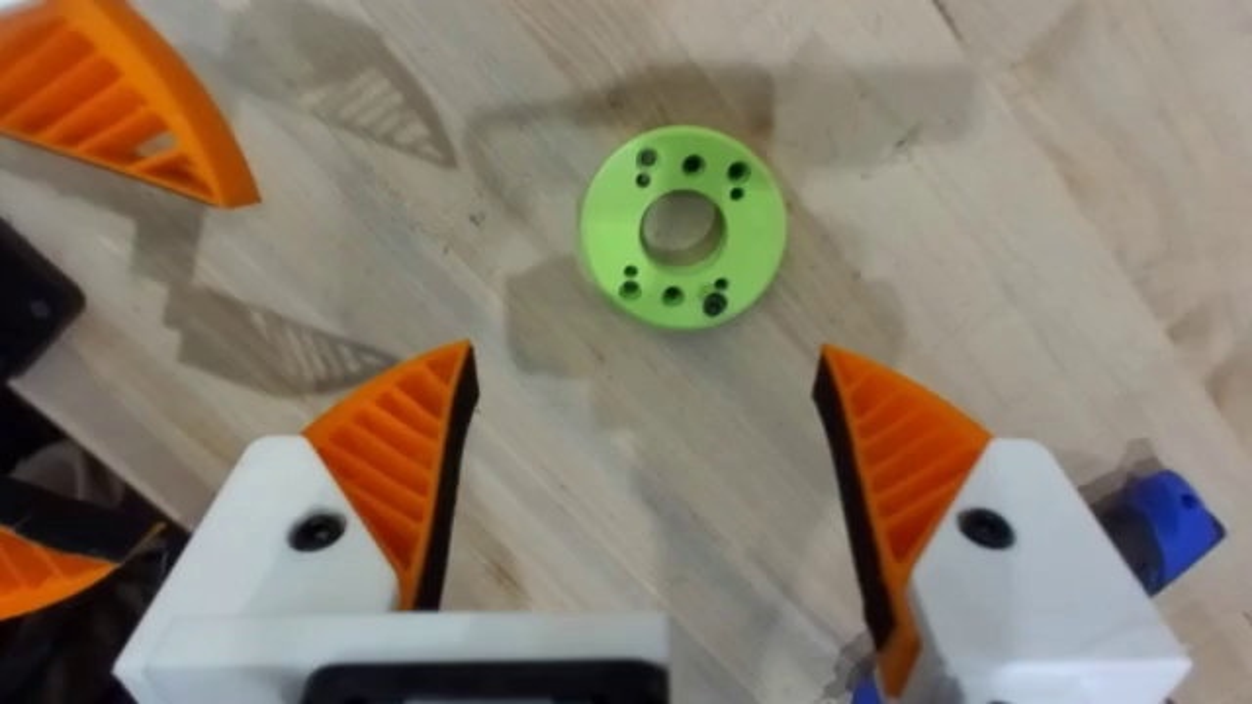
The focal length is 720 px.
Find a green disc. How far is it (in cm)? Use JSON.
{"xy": [679, 294], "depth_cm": 32.4}
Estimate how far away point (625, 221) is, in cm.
30.6
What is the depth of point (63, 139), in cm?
15.7
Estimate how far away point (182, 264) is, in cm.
33.6
